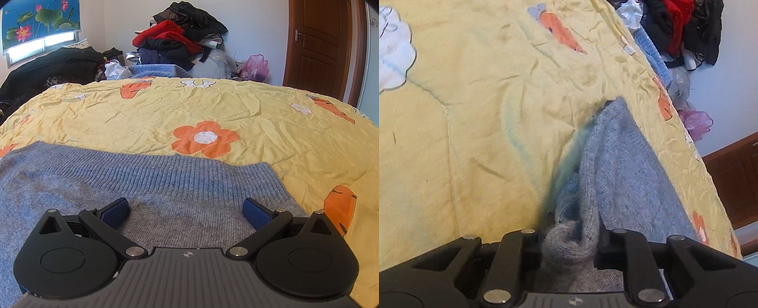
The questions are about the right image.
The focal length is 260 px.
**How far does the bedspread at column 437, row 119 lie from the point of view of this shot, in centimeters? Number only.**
12.6

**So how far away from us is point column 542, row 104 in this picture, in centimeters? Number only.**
20.3

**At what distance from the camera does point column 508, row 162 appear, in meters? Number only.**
0.154

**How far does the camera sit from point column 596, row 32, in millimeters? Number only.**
411

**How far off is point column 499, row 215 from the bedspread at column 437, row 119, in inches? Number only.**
2.4

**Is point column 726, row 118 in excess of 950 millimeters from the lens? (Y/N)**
Y

